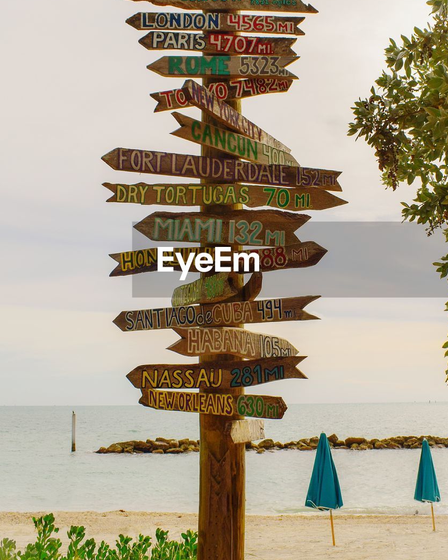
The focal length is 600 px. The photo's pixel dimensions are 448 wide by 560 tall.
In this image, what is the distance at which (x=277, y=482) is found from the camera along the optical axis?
1212 inches

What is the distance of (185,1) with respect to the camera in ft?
17.8

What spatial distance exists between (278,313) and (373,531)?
11071 mm

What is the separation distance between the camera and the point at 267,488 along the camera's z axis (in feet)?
94.6

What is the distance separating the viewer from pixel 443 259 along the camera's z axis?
15.3 ft

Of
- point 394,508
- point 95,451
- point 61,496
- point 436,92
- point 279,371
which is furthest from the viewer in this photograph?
point 95,451

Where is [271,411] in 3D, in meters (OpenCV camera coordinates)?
(0.40, 1.10, 5.08)

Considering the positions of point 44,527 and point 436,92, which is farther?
point 44,527

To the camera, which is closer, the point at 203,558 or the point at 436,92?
the point at 436,92

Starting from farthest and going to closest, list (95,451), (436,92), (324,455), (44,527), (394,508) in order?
1. (95,451)
2. (394,508)
3. (324,455)
4. (44,527)
5. (436,92)

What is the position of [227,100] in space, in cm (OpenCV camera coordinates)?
(3, -166, 549)

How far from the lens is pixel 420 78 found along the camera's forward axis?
18.0 ft

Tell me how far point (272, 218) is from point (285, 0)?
2.04 meters

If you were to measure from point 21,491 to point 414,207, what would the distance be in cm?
3193

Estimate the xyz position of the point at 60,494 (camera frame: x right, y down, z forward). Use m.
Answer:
(-8.12, 10.64, 29.92)

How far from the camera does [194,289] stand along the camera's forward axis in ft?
17.5

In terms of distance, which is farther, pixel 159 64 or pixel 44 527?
pixel 44 527

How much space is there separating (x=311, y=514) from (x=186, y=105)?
17.3m

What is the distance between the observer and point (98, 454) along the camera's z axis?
150 feet

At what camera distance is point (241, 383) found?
17.0 ft

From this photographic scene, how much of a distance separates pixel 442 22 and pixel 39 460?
48123 mm

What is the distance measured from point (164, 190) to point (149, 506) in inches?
917

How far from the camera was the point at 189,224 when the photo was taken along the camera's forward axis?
5205 millimetres
